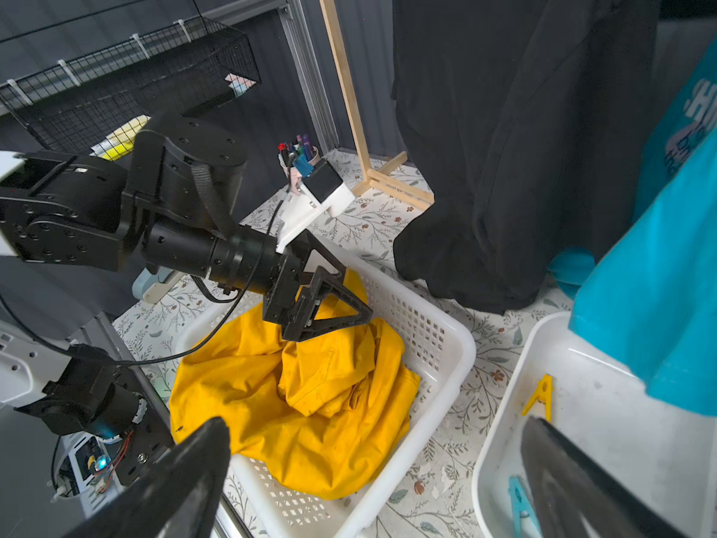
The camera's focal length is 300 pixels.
Viewing the camera frame through a mirror by mistake, on which side of the gripper would the yellow clothespin at (542,393) seem to be, left or right?
left
If the gripper and the light blue-teal plastic clothespin at (522,507) were listed in the camera's left-to-right order, would the light blue-teal plastic clothespin at (522,507) come first?
no
Which vertical rule-of-thirds line is the light blue-teal plastic clothespin at (522,507) farther from: left or right?
left
If the yellow clothespin at (542,393) were pushed to the left in the image, would it end up nearer the photo's centre?
yes
